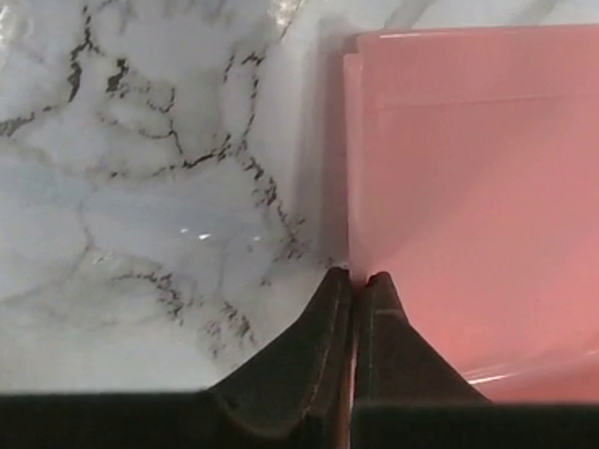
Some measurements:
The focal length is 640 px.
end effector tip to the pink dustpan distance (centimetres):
6.8
